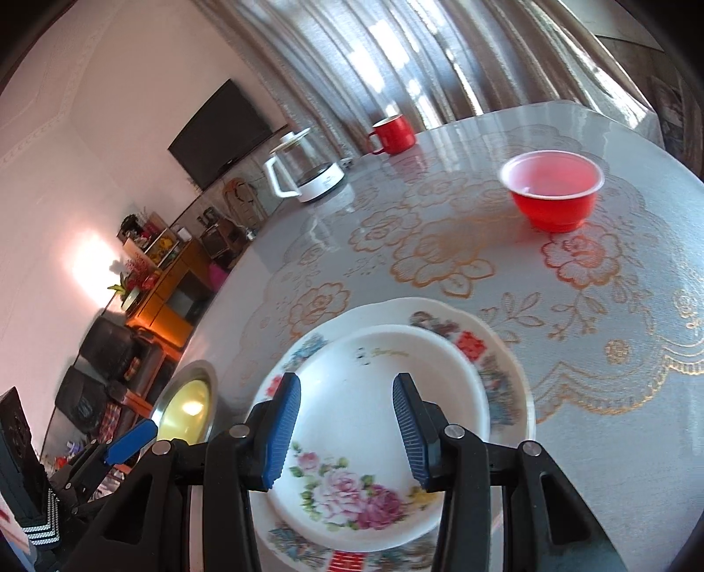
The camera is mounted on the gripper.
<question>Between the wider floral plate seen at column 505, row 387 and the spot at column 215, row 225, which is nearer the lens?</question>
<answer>The nearer one is the wider floral plate seen at column 505, row 387.</answer>
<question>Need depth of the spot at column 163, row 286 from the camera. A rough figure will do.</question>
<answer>About 2.31 metres.</answer>
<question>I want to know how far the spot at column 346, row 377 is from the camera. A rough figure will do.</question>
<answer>Approximately 0.20 metres.</answer>
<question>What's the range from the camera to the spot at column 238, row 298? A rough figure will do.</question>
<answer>The camera is 0.48 metres from the spot at column 238, row 298.</answer>
